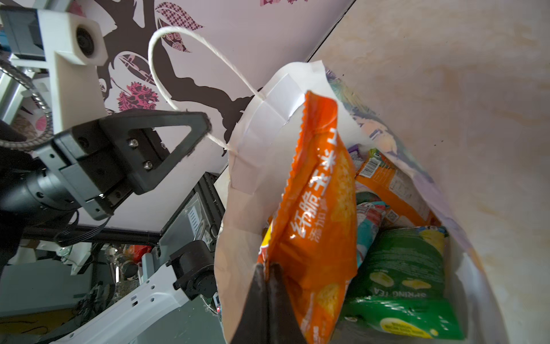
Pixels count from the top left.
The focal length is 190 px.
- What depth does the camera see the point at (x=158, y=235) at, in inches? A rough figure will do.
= 27
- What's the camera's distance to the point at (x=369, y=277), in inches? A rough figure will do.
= 6
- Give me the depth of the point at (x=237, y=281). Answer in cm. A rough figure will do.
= 16
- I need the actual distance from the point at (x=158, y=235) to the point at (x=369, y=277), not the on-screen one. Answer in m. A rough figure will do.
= 0.73
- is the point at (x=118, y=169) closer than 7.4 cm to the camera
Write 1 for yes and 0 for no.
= 0
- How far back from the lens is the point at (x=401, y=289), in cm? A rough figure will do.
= 14
